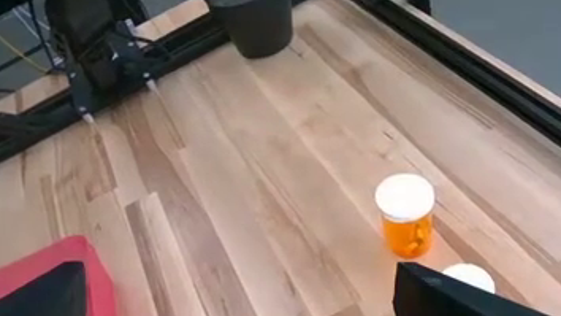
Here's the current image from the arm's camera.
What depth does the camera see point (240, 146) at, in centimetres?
62.5 cm
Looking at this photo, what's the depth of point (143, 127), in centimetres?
70.3 cm
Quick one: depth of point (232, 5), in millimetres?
672 mm
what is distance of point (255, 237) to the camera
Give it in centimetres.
52.6 cm
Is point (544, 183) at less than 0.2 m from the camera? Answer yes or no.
no
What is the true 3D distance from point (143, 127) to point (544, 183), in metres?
0.475 m
